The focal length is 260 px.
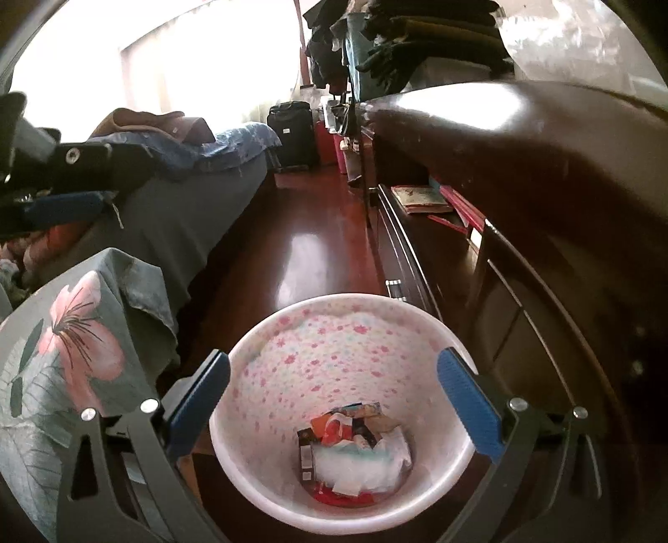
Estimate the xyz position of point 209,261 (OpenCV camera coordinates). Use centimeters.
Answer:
(-58.1, -7.5, 109.3)

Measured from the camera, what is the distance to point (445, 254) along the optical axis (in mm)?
422

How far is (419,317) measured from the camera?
229 mm

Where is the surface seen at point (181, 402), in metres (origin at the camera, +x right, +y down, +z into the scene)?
(-0.051, 0.042, 0.067)

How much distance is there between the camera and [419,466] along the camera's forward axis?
0.834 ft

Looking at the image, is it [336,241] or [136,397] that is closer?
[136,397]

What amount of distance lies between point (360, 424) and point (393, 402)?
0.063 meters

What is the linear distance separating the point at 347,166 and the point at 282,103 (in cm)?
115.4

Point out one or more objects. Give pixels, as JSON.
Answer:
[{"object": "green floral cover", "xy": [75, 347]}]

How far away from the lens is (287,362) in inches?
10.90

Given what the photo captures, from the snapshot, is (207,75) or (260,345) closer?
(260,345)

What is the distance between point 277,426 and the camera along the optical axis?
27.4cm

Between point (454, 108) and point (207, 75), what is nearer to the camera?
point (454, 108)

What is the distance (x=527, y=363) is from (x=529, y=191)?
0.100 metres

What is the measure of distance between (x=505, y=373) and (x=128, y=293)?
48.9cm

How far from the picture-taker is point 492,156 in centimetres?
12.8

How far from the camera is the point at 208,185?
929 millimetres

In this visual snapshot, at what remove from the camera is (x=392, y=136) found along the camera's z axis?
0.412 m
